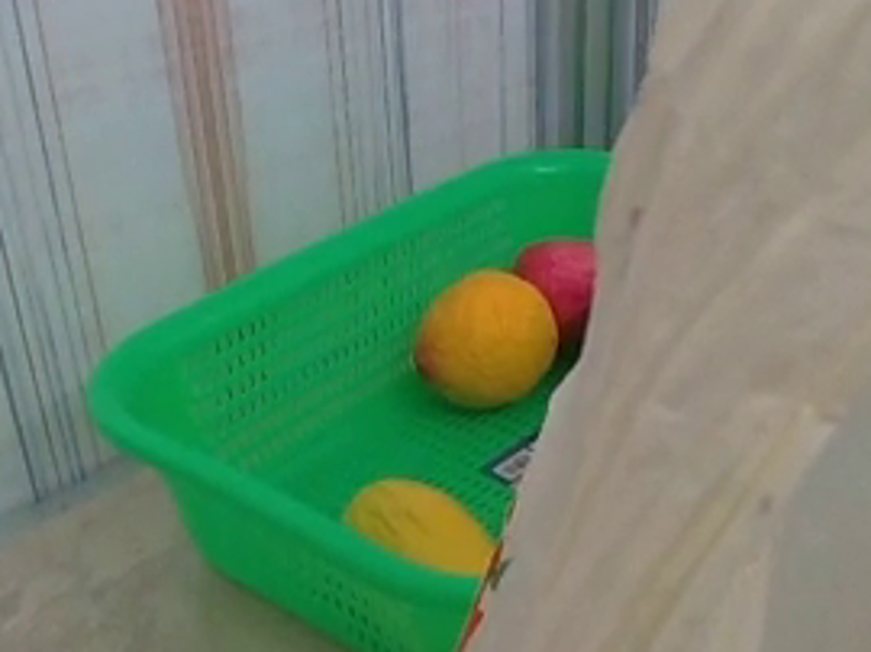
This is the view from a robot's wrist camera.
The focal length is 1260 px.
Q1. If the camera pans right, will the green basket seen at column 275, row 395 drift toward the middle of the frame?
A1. no

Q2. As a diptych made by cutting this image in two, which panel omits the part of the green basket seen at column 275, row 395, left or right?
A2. right

